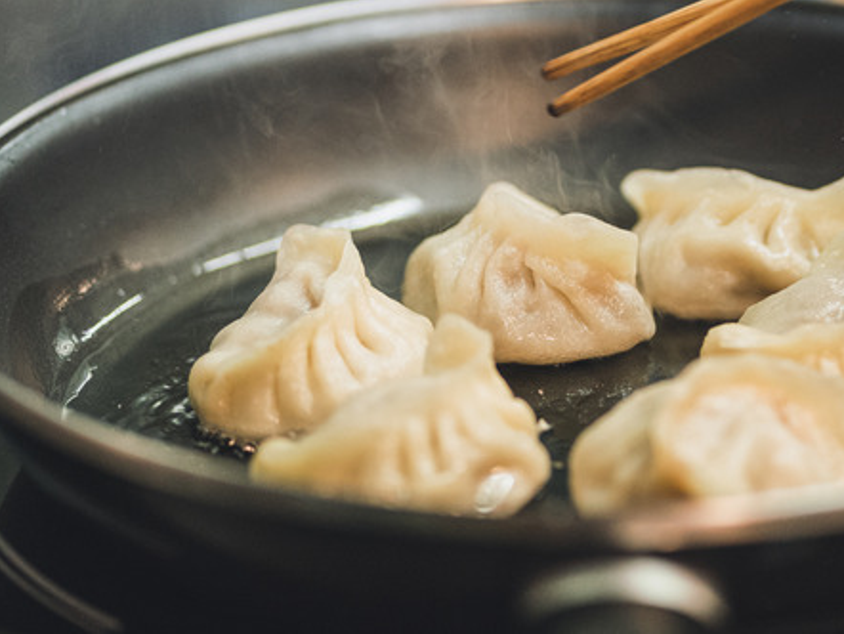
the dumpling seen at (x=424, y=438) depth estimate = 40.9 cm
